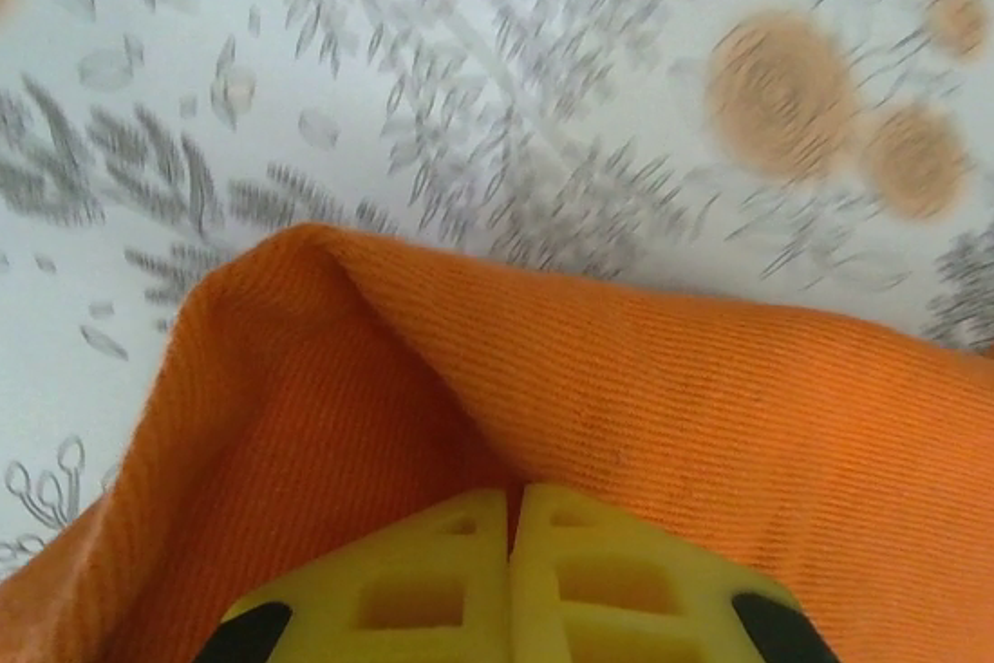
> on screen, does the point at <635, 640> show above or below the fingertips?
Below.
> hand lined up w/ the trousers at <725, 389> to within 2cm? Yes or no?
No
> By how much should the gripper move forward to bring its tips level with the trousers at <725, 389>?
Approx. 2.5cm.
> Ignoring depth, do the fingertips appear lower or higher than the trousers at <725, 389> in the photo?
Lower.
